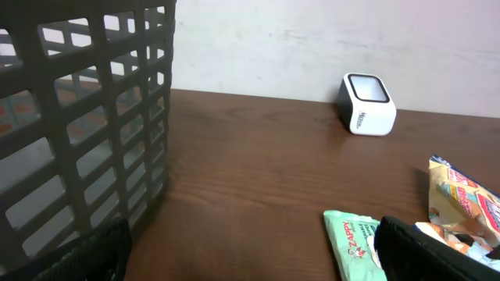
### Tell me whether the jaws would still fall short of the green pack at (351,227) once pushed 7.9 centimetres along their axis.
Yes.

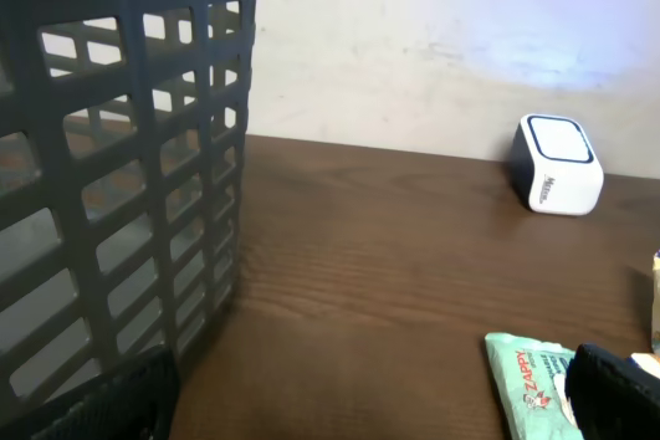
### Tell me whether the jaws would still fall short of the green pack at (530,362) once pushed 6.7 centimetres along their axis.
Yes.

